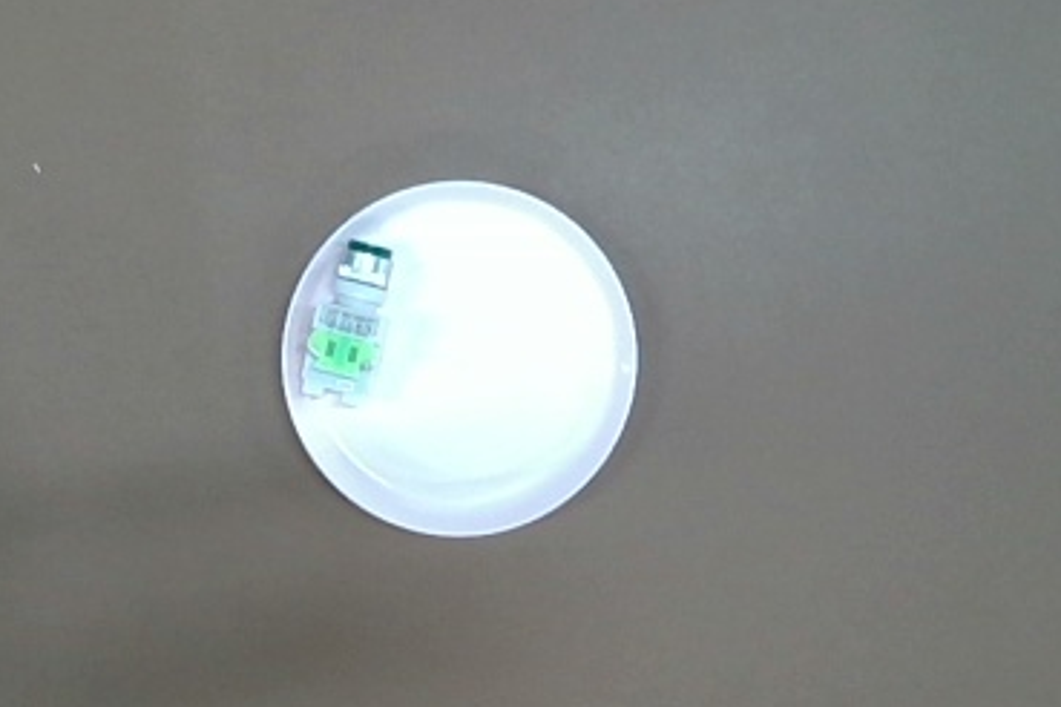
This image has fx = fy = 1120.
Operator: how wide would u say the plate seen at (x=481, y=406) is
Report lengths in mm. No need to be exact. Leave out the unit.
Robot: 185
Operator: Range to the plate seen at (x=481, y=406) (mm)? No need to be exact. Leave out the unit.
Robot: 596
